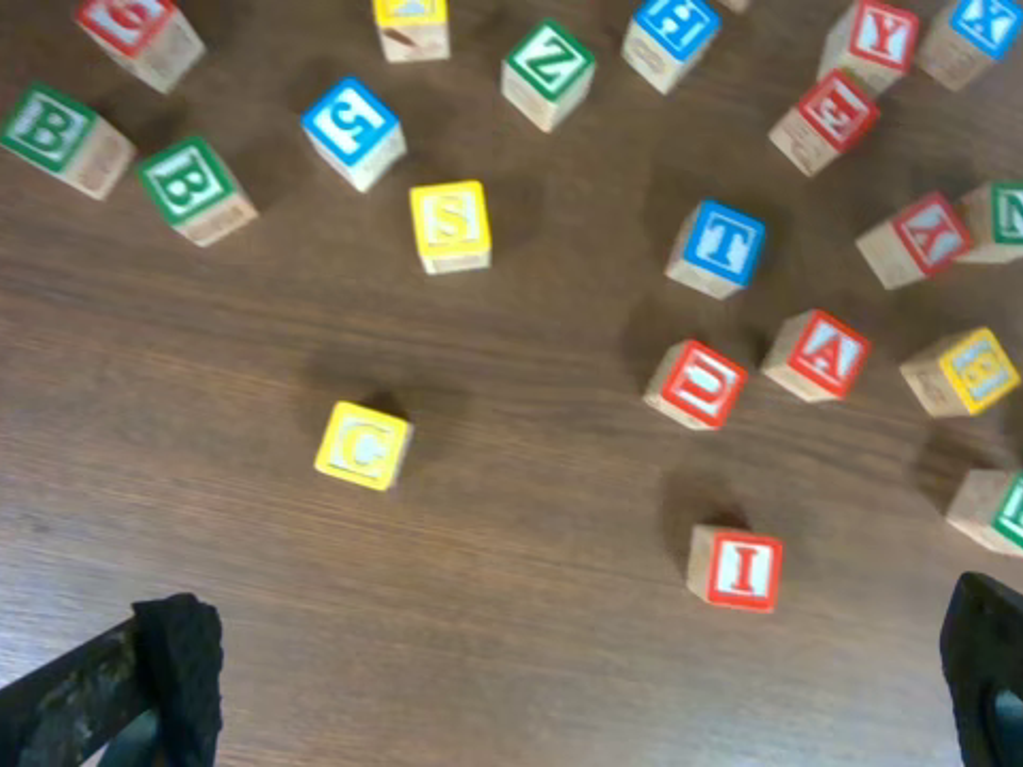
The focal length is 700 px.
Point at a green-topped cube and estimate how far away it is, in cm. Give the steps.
Position in the image: (548, 64)
Opposite edges: (517, 105), (579, 43)
Span in pixels = sqrt((579 - 517)**2 + (105 - 43)**2) = 88 px
Actual span ~ 3.9 cm
Depth = focal length * actual span / span in pixels = 700 * 3.9 / 88 = 31.0 cm
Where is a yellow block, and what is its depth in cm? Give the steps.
Position in the image: (369, 435)
Opposite edges: (324, 433), (401, 458)
Span in pixels = sqrt((401 - 324)**2 + (458 - 433)**2) = 81 px
Actual span ~ 3.3 cm
Depth = focal length * actual span / span in pixels = 700 * 3.3 / 81 = 28.5 cm
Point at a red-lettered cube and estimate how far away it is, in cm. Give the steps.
Position in the image: (700, 380)
Opposite edges: (660, 368), (732, 405)
Span in pixels = sqrt((732 - 660)**2 + (405 - 368)**2) = 81 px
Actual span ~ 3.5 cm
Depth = focal length * actual span / span in pixels = 700 * 3.5 / 81 = 30.2 cm
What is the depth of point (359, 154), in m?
0.29
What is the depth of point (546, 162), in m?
0.33
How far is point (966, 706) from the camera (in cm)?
8.5
